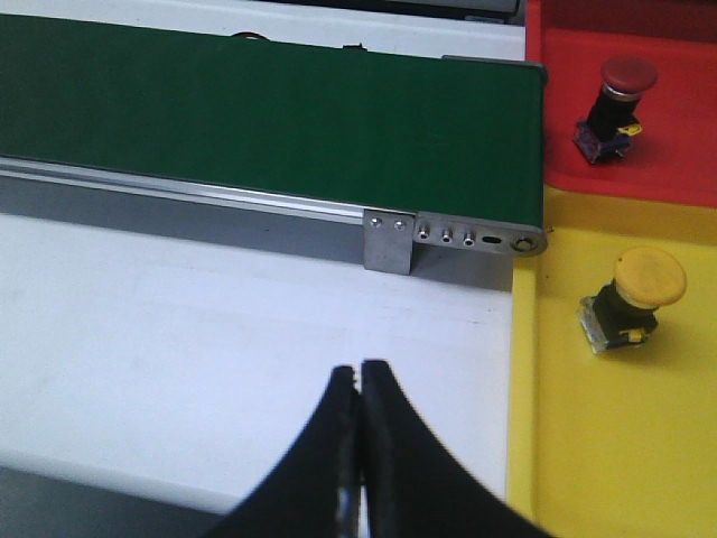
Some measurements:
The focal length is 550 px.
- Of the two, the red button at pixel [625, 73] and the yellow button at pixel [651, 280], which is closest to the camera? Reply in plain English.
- It looks like the yellow button is nearer.
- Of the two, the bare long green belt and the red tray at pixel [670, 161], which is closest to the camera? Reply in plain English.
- It looks like the bare long green belt is nearer.
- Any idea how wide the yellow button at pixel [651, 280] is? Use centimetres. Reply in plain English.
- Roughly 4 centimeters.
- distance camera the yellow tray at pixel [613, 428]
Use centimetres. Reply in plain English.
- I'd estimate 33 centimeters.
